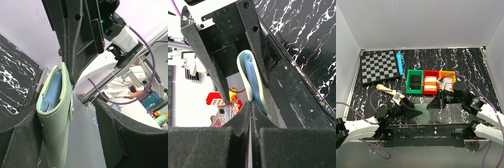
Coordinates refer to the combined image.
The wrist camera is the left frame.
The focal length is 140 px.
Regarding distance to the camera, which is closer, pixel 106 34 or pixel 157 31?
pixel 106 34

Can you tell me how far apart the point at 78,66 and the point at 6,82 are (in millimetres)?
342

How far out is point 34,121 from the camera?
97 mm

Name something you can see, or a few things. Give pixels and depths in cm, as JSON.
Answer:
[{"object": "card holder", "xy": [56, 119], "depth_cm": 11.0}]

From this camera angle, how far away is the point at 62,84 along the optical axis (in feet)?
0.437

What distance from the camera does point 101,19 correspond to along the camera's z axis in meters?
0.297

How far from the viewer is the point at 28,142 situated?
0.274ft

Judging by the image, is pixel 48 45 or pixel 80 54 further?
pixel 48 45

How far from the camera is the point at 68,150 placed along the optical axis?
1.404 ft

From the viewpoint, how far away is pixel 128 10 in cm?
64.7

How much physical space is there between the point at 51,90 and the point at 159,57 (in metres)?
3.351

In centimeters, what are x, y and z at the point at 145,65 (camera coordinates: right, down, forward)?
(31.0, -9.3, 71.9)

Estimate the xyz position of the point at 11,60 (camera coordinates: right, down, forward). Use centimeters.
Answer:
(-29.0, -9.5, 52.8)

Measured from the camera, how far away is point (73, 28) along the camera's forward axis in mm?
168

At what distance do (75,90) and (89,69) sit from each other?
0.372m

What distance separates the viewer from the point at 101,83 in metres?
0.791

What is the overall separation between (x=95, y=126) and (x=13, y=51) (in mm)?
538

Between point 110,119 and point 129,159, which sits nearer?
point 129,159
